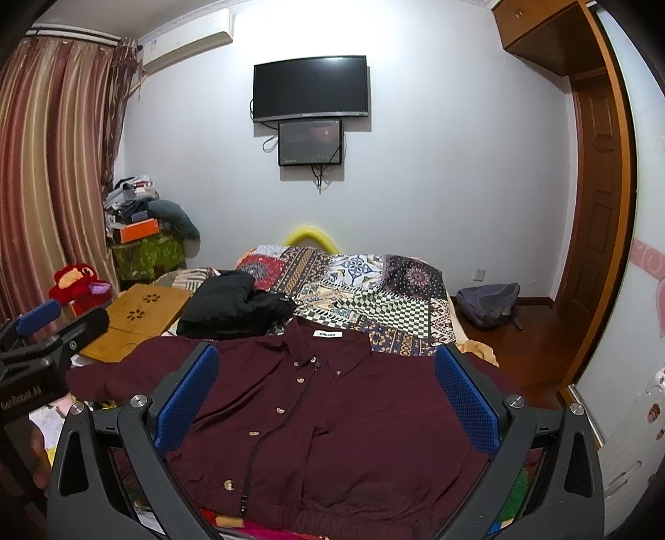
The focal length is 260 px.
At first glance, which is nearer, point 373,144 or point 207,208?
point 373,144

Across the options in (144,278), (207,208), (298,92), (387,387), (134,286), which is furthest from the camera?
(207,208)

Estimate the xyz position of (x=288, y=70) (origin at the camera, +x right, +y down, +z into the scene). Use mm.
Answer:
(-228, -1308, 1239)

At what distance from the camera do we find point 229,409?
332 millimetres

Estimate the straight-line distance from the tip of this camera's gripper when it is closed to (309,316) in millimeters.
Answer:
510

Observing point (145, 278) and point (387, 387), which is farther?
point (145, 278)

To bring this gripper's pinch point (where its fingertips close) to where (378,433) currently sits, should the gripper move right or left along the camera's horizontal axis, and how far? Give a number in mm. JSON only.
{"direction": "right", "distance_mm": 72}

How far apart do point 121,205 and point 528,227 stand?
3.08 meters

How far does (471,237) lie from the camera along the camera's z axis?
158.5 cm

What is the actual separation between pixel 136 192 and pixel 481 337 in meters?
2.55

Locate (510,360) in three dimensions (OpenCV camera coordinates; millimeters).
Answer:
(1080, 494, 1138)

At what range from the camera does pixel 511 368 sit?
42.26 inches

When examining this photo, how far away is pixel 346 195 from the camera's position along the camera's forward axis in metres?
1.59

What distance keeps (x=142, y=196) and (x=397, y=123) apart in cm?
180.3

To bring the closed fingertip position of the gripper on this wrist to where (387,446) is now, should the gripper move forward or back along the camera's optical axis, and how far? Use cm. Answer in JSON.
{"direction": "forward", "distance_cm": 13.4}

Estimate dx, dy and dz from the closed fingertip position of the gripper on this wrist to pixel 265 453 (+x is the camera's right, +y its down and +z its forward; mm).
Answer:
(-67, 166, 106)

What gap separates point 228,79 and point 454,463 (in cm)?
213.4

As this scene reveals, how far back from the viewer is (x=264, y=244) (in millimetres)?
1794

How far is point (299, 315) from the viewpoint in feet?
1.92

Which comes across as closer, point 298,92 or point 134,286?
point 134,286

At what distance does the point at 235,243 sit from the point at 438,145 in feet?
5.20

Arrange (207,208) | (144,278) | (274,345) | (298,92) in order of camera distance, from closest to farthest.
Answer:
(274,345), (298,92), (144,278), (207,208)

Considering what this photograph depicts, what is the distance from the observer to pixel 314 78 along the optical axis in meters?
1.25

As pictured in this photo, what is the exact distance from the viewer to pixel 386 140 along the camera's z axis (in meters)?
1.42

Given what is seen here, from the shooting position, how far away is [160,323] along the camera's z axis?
770 millimetres

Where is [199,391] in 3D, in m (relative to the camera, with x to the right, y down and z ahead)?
(-0.051, 0.047, 0.088)

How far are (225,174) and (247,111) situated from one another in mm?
478
